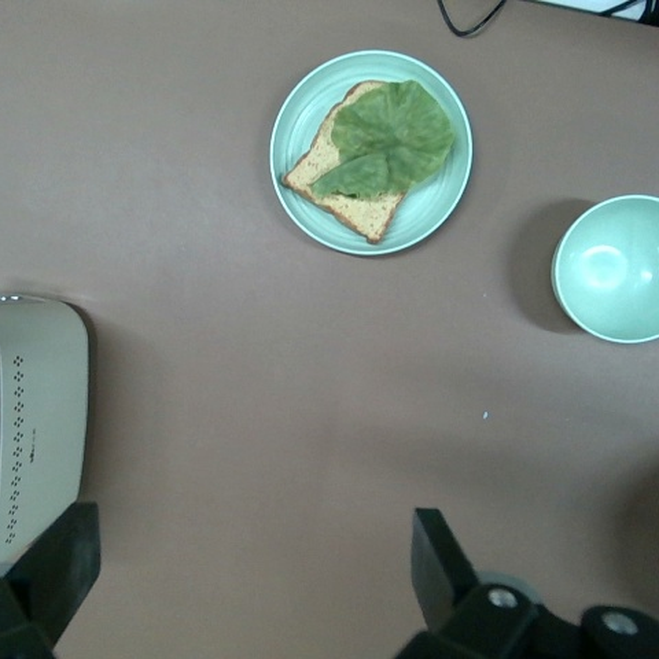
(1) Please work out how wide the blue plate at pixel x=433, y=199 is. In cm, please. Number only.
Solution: 19.9
